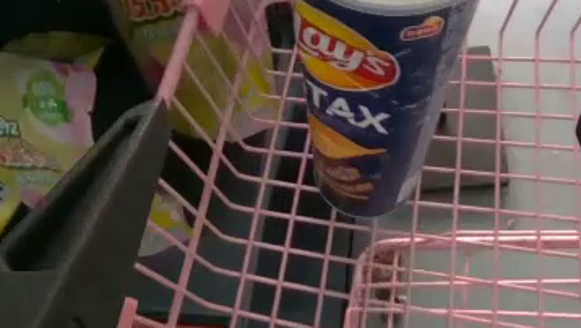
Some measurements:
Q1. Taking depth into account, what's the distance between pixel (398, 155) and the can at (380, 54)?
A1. About 9 cm

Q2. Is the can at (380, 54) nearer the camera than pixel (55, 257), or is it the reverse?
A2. Pixel (55, 257)

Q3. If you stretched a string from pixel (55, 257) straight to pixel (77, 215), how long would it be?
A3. About 1 cm

